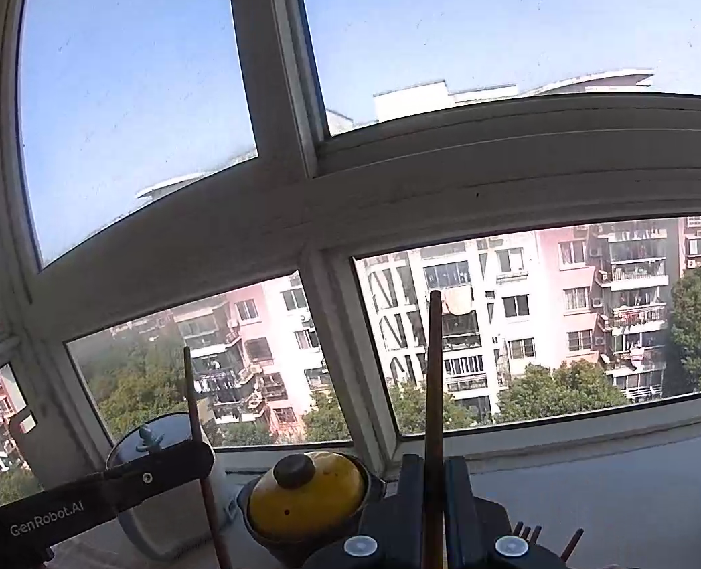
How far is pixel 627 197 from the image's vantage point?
0.37 m

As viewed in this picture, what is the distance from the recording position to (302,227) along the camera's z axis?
0.47 m

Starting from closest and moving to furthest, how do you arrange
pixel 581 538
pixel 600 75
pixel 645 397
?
1. pixel 581 538
2. pixel 600 75
3. pixel 645 397

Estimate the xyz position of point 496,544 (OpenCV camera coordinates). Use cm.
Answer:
(2.8, 5.2, 6.7)

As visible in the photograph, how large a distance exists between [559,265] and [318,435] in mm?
448

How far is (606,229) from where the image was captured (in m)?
0.44

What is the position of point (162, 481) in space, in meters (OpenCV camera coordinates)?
(-0.090, 0.083, 0.159)

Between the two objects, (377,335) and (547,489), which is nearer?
(547,489)

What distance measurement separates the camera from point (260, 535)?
0.39 meters

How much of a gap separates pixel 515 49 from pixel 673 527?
0.59 m

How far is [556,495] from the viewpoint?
0.41 m

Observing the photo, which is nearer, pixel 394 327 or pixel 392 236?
pixel 392 236

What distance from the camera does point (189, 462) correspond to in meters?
0.17

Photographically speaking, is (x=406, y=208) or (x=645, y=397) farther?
(x=645, y=397)

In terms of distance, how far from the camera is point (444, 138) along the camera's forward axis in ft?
1.47

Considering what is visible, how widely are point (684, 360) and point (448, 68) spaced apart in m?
0.52

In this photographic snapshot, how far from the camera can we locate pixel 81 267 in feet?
2.01

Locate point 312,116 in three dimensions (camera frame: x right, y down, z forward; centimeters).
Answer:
(-5.4, -21.1, 48.6)

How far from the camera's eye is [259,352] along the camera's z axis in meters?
0.62

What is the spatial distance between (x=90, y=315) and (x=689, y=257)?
943mm

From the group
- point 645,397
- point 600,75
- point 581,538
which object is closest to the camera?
point 581,538

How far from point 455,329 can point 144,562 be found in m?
0.58

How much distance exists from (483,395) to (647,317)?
261mm
